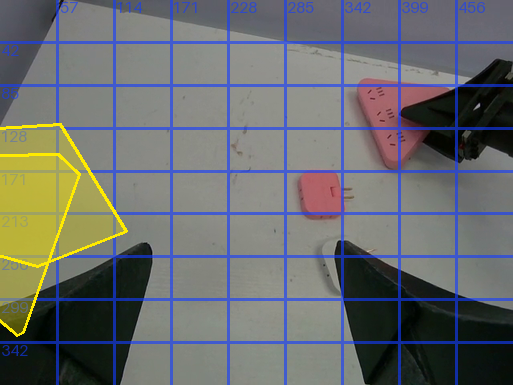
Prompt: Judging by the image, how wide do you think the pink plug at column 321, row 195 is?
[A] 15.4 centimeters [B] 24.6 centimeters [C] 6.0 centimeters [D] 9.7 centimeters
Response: C

